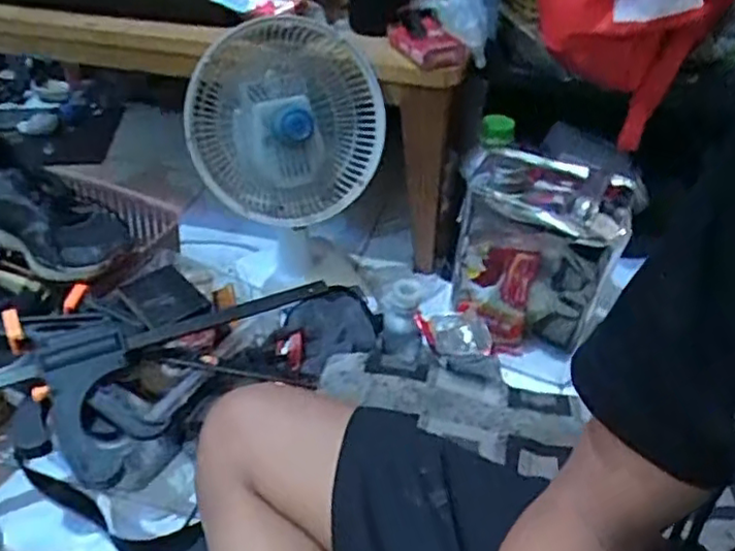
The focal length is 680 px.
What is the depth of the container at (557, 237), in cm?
78.4
